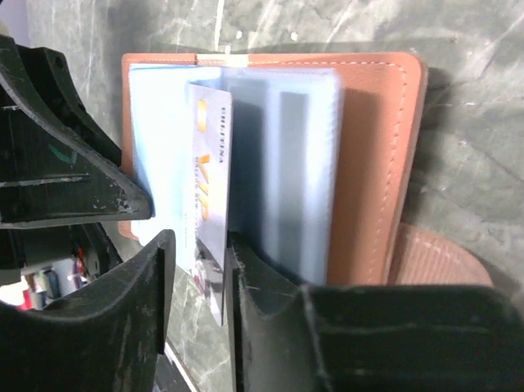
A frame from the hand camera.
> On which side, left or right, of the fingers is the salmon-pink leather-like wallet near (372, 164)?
From what I can see, right.
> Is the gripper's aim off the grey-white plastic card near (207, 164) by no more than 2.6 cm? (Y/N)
N
